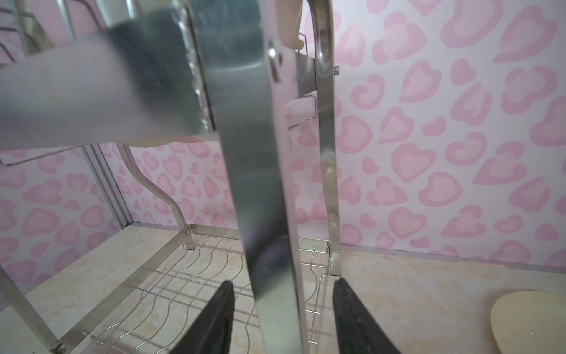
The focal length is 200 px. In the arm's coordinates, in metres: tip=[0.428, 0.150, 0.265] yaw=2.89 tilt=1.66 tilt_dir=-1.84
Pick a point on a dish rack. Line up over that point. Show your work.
Dish rack: at (191, 69)
Where the gripper would land: below the image
Error right in the image ≈ -0.009 m
Error up in the image ≈ -0.012 m, ignoring height (the point only appears above the landing spot because of the viewpoint)
Image right, in the arm's axes = (cos(yaw), sin(yaw)) = (cos(2.89), sin(2.89)) = (-0.969, 0.249)
Image up, in the arm's axes = (-sin(yaw), cos(yaw)) = (-0.249, -0.969)
Move = error right × image right + error up × image up = -0.009 × (-0.969, 0.249) + (-0.012) × (-0.249, -0.969) = (0.012, 0.009) m
Target = tip + move = (0.428, 0.150) + (0.012, 0.009) = (0.440, 0.159) m
Distance to move = √(0.012² + 0.009²) = 0.015 m
Lined up before the move (within 0.02 m)? 0.015 < 0.02, so yes
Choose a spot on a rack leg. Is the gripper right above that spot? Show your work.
Rack leg: at (321, 15)
Where the gripper would land: below the image
Error right in the image ≈ 0.060 m
Error up in the image ≈ 0.152 m
Image right, in the arm's axes = (cos(yaw), sin(yaw)) = (cos(2.89), sin(2.89)) = (-0.969, 0.249)
Image up, in the arm's axes = (-sin(yaw), cos(yaw)) = (-0.249, -0.969)
Move = error right × image right + error up × image up = 0.060 × (-0.969, 0.249) + 0.152 × (-0.249, -0.969) = (-0.096, -0.132) m
Target = tip + move = (0.428, 0.150) + (-0.096, -0.132) = (0.332, 0.018) m
Distance to move = √((-0.096)² + (-0.132)²) = 0.163 m
Lined up (within 0.02 m)? 0.163 ≥ 0.02, so no
